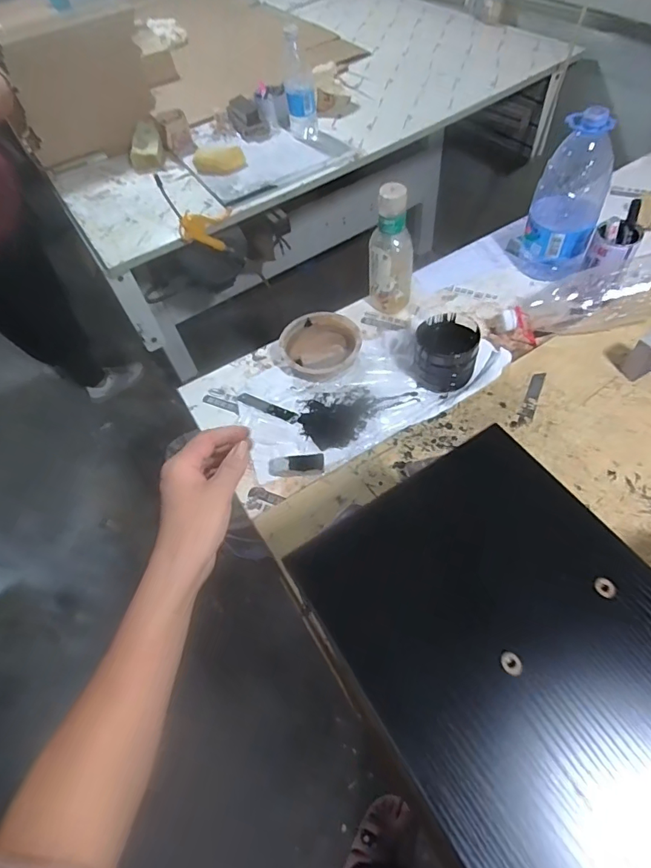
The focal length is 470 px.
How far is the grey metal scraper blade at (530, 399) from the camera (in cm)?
67.5
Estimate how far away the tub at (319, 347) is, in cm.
75.4
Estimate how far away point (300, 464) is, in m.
0.636
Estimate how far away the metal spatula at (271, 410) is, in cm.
71.8
